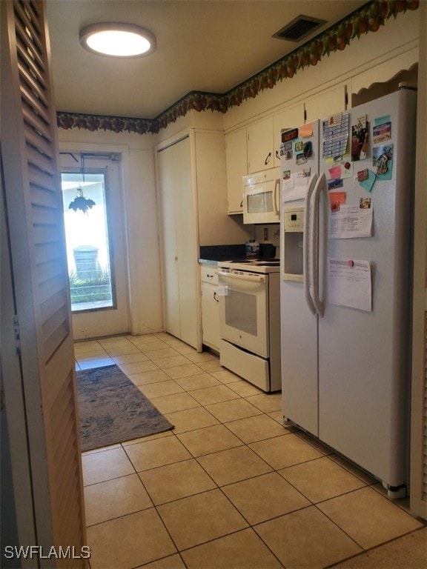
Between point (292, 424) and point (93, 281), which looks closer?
point (292, 424)

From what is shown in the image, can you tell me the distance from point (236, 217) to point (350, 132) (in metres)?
2.40

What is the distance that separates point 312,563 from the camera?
1599mm

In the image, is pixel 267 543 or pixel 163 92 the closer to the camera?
pixel 267 543

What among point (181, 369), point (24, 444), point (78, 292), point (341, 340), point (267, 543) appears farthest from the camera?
point (78, 292)

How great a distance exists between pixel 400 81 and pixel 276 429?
2.20 metres

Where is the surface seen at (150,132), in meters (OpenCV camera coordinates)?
(-0.75, -1.81, 4.99)

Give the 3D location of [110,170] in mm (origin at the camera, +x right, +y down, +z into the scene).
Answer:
(-1224, -1357, 4977)

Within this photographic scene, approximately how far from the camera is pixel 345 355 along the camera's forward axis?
2104 millimetres

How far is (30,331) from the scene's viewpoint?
0.91m

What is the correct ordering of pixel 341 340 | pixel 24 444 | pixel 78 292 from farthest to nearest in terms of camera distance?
pixel 78 292, pixel 341 340, pixel 24 444

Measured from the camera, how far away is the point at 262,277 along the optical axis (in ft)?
10.2

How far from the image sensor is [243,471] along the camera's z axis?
2.22m

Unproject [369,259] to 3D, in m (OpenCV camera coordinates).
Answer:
(0.72, -0.11, 1.92)

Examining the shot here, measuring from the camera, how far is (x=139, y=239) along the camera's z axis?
16.7 feet

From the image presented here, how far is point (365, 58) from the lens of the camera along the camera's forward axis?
8.27ft

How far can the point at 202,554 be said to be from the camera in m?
1.66

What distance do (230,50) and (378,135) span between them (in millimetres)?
1709

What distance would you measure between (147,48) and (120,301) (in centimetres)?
306

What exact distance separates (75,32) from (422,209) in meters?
2.41

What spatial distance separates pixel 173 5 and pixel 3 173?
6.83ft

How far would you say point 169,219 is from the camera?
482cm

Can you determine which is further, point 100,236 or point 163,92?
point 100,236
